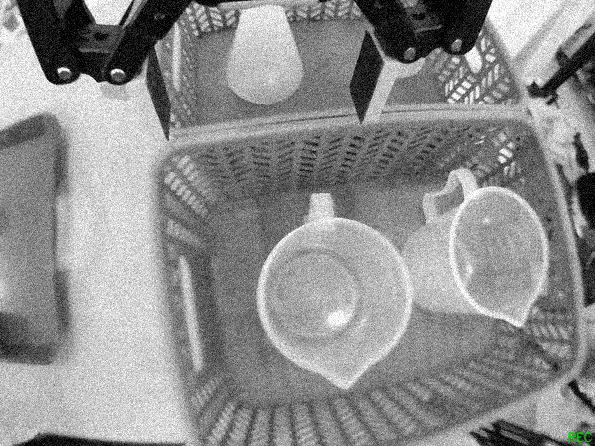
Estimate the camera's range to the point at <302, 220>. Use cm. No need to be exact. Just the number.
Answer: 32
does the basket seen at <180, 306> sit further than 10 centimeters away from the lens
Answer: Yes
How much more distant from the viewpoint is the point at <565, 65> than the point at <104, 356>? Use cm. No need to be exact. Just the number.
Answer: 83
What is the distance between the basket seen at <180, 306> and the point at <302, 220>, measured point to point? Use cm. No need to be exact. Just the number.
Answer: 15
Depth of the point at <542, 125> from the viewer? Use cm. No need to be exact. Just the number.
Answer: 112
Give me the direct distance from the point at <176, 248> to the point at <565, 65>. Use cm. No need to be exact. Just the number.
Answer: 181
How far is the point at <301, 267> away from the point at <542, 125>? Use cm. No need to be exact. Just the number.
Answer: 139
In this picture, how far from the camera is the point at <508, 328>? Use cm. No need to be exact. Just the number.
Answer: 29
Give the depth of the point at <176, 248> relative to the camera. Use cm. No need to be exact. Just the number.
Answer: 22
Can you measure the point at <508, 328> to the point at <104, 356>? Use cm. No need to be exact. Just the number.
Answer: 42
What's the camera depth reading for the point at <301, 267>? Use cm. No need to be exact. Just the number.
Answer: 31
